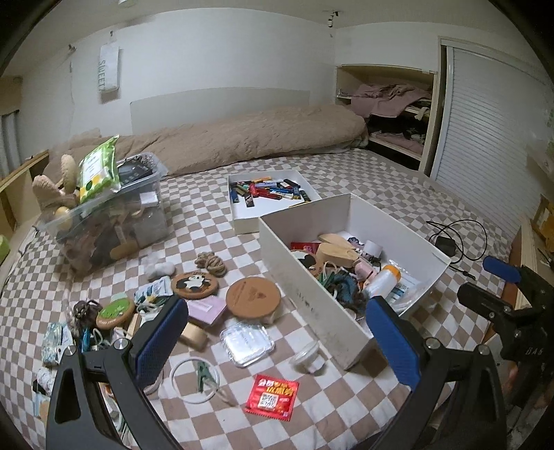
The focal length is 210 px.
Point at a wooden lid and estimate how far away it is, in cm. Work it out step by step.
Location: (253, 297)
Opposite edges: (225, 298), (281, 298)
Apparent size = 281 - 225 = 56 px
Physical size ≈ 9.7 cm
Distance = focal length * physical size / apparent size = 210 * 9.7 / 56 = 36.4 cm
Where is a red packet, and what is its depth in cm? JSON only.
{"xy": [271, 397], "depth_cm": 23.8}
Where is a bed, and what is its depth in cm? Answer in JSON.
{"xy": [398, 180], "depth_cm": 86.7}
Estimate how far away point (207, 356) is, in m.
0.294
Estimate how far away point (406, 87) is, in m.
0.830
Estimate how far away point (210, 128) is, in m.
0.928
